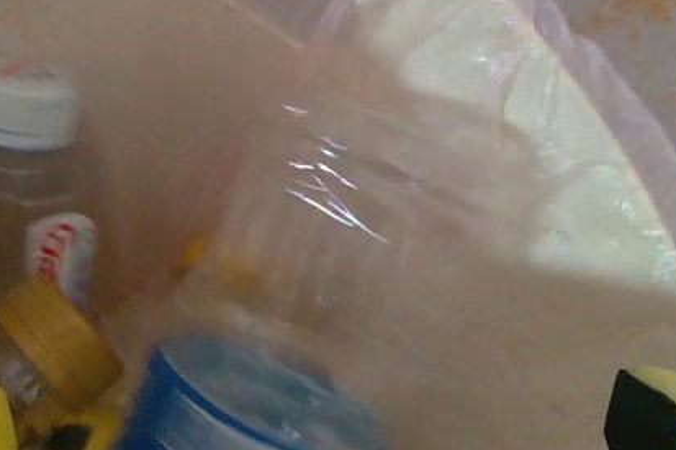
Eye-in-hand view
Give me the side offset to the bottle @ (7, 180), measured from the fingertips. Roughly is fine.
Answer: 9 cm left
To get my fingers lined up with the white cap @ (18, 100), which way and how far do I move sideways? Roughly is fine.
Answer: 9 cm left
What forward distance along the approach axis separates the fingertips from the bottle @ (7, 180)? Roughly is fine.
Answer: 10 cm
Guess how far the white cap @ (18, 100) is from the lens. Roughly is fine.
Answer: 19 cm
